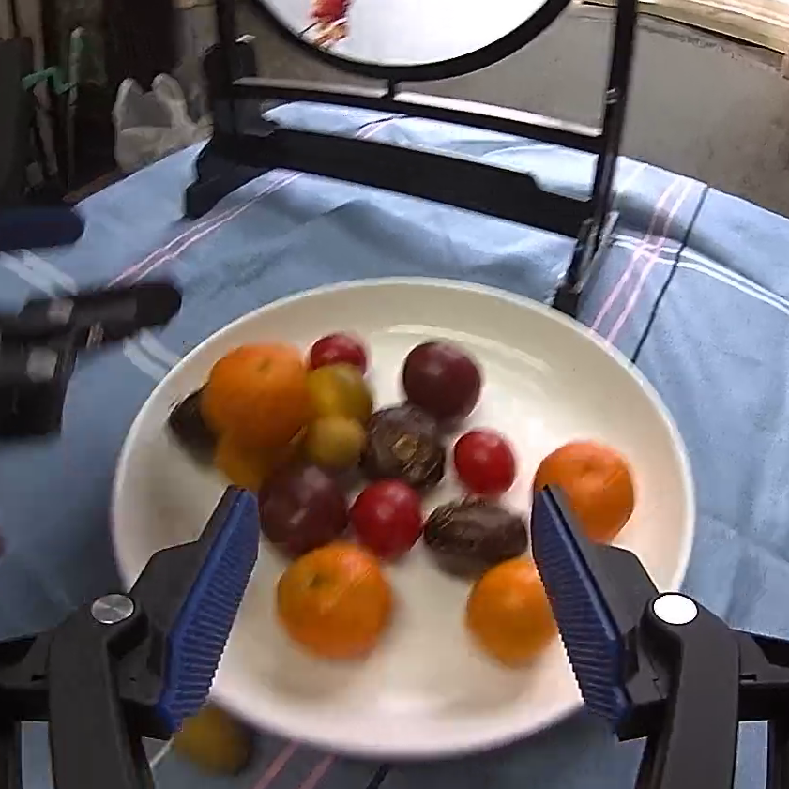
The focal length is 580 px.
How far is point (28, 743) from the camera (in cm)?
15.7
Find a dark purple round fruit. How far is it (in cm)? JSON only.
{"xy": [442, 377], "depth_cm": 27.1}
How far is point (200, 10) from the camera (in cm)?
136.1
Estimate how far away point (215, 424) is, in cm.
22.6
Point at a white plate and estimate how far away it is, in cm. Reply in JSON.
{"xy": [427, 695], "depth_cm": 18.4}
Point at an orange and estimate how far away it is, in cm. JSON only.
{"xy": [593, 475], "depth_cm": 22.0}
